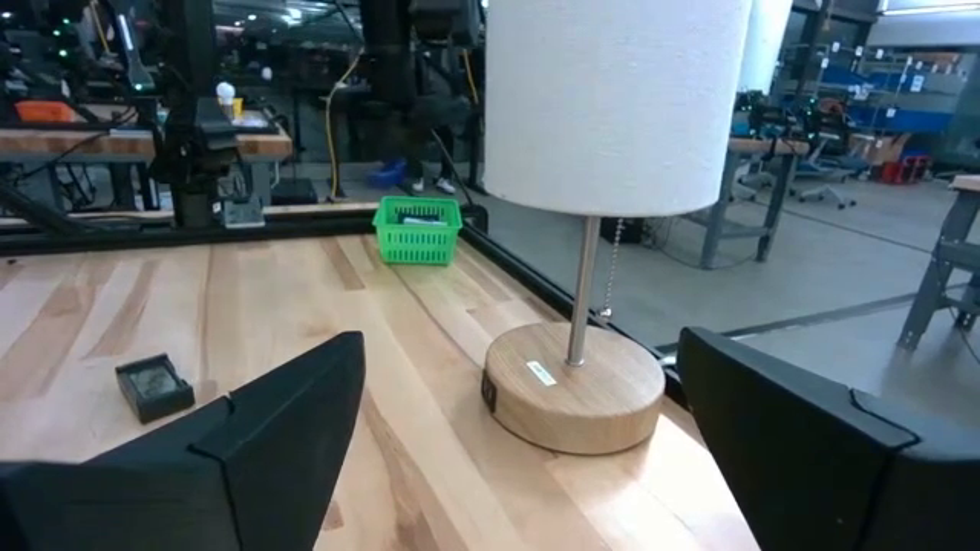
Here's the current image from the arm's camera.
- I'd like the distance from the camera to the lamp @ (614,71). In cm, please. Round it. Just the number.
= 25
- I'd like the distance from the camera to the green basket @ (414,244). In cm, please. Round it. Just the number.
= 64
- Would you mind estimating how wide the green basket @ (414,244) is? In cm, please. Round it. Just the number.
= 10
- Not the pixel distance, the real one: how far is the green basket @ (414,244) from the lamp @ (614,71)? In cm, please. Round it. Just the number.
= 43
